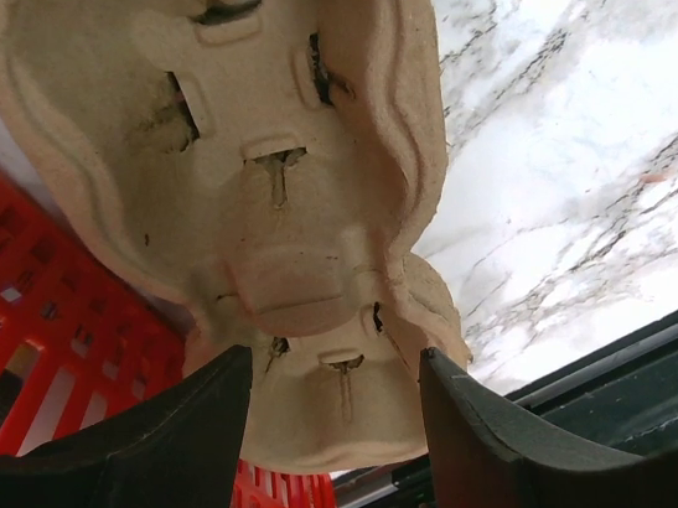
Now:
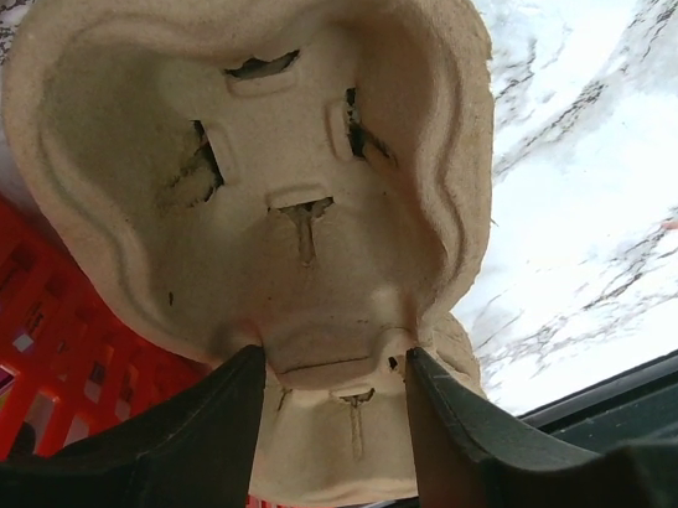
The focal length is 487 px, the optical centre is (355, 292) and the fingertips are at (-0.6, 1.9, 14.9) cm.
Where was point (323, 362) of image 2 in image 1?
[296, 302]
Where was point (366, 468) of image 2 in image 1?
[355, 432]
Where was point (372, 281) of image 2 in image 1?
[341, 222]
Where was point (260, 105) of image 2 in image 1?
[229, 54]
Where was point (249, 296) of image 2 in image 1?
[224, 241]
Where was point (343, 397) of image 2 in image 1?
[333, 363]
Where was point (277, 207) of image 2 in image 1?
[251, 158]
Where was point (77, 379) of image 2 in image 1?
[64, 334]
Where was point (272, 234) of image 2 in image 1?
[247, 183]
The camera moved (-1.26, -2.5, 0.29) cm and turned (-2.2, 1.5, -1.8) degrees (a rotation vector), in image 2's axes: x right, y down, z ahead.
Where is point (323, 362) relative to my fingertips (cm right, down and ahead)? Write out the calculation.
Same point in image 1: (296, 302)
Lens distortion: small
Without the rotation = (296, 302) rotated by (2.2, -1.5, 1.8) degrees = (283, 281)
Disparity in y = 281 - 362 = -81 px
Pixels from centre = 281 - 292 = -11 px
Depth = (focal length × move down - pixels from centre × move ahead) / disparity = (487 × (-2.5) - (-11) × 0.29) / (-81) = (-1217.5 - (-3.19)) / (-81) = -1214.31 / (-81) = 15.0 cm
Right of the camera = (x - centre x) × depth / focal length = (323 - 355) × 15.0 / 487 = -1.0 cm
Down from the camera = (y - centre y) × depth / focal length = (362 - 292) × 15.0 / 487 = 2.2 cm
Offset = (right, down, depth) - fingertips = (-1.0, 2.2, 15.0) - (-0.6, 1.9, 14.9) = (-0.4, 0.3, 0.1) cm
Between the fingers? yes
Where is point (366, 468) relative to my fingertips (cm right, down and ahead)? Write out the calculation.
Same point in image 1: (355, 432)
Lens distortion: small
Without the rotation = (355, 432) rotated by (2.2, -1.5, 1.8) degrees = (338, 412)
Disparity in y = 412 - 468 = -56 px
Pixels from centre = 412 - 292 = 120 px
Depth = (focal length × move down - pixels from centre × move ahead) / disparity = (487 × (-2.5) - 120 × 0.29) / (-56) = (-1217.5 - 34.8) / (-56) = -1252.3 / (-56) = 22.4 cm
Right of the camera = (x - centre x) × depth / focal length = (366 - 355) × 22.4 / 487 = 0.5 cm
Down from the camera = (y - centre y) × depth / focal length = (468 - 292) × 22.4 / 487 = 8.1 cm
Offset = (right, down, depth) - fingertips = (0.5, 8.1, 22.4) - (-0.6, 1.9, 14.9) = (1.1, 6.2, 7.5) cm
Between the fingers? no
